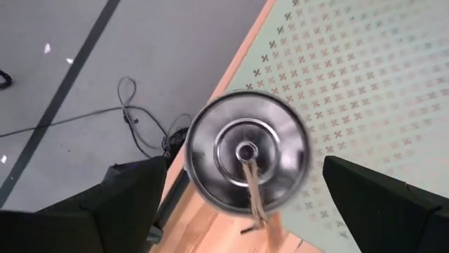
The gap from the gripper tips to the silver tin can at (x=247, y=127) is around 28 mm.
